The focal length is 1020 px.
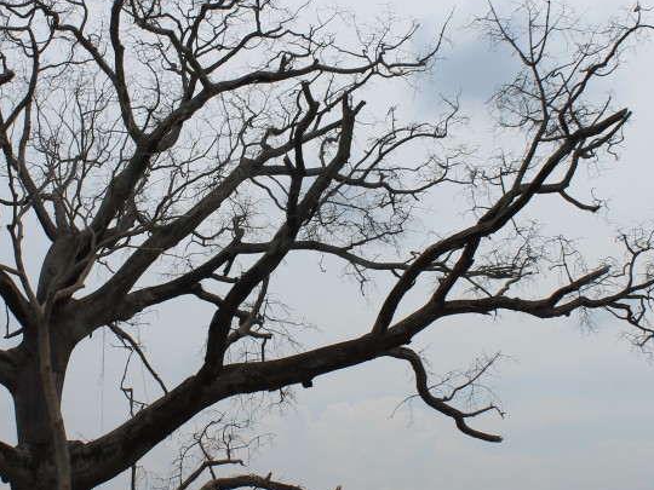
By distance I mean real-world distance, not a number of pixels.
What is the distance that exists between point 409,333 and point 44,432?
497cm

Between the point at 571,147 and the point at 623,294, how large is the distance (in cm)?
280

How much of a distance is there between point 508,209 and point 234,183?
4737mm

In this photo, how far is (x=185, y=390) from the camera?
1286 centimetres

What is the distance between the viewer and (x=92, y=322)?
1486 centimetres

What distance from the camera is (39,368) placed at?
1345cm

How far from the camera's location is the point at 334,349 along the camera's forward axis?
13.4 metres

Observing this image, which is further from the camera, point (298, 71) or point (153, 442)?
point (298, 71)

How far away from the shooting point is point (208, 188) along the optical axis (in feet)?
50.9

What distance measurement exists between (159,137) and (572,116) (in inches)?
225

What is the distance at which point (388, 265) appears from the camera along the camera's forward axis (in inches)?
619

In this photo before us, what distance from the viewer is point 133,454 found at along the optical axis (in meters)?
13.3

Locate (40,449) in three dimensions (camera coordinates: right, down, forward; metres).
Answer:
(-3.73, 2.67, 13.21)

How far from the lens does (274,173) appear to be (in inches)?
631

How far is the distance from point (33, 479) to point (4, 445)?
1.89 feet

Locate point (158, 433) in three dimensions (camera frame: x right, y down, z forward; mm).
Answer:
(-2206, 2460, 13287)

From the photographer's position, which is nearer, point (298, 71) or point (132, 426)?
point (132, 426)

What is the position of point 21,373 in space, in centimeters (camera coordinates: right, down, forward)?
(-423, 178, 1397)

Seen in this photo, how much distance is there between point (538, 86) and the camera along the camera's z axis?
490 inches

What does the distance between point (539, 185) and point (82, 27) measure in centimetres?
746

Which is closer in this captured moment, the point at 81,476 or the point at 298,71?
the point at 81,476
